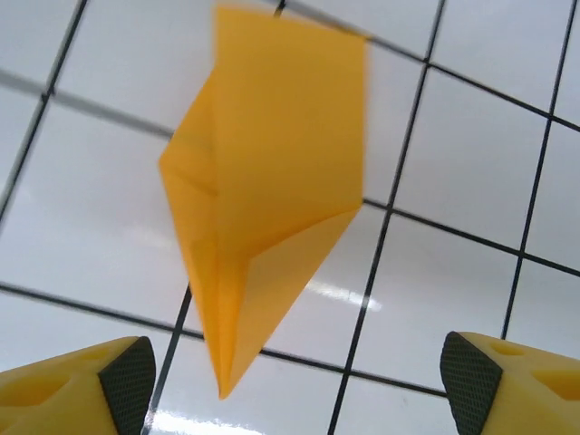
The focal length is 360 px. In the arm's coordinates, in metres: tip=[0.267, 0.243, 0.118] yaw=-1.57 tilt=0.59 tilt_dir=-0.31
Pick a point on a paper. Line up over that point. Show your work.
Paper: at (260, 163)
Spot straight below the gripper: (258, 303)
Error right in the picture ~ 0.002 m
Error up in the picture ~ 0.076 m
Picture right, in the arm's axes = (cos(yaw), sin(yaw)) = (cos(-1.57), sin(-1.57)) = (0.001, -1.000)
Picture up, in the arm's axes = (-sin(yaw), cos(yaw)) = (1.000, 0.001)
Move = error right * picture right + error up * picture up = 0.002 * (0.001, -1.000) + 0.076 * (1.000, 0.001) = (0.076, -0.002) m
Goal = tip + move = (0.267, 0.243) + (0.076, -0.002) = (0.343, 0.241) m
Length of the move = sqrt(0.076**2 + (-0.002)**2) = 0.076 m
Lined up before the move (within 0.02 m)? 0.076 >= 0.02, so no
